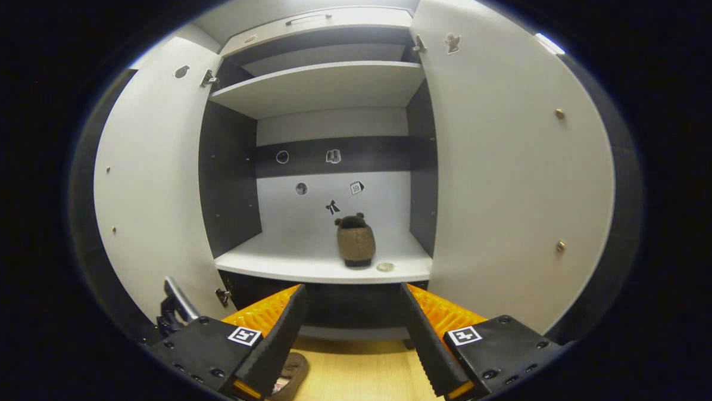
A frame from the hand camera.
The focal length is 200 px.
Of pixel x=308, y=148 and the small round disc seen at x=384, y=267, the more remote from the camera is pixel x=308, y=148.
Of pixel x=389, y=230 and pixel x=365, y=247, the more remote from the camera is pixel x=389, y=230.
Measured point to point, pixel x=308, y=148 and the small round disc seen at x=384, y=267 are 0.442 m apart.
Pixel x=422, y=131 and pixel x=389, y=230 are 0.339 m apart.
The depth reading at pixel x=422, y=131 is 0.391 m.
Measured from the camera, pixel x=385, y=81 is 0.361 m away.
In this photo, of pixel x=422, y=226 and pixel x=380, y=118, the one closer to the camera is pixel x=422, y=226.
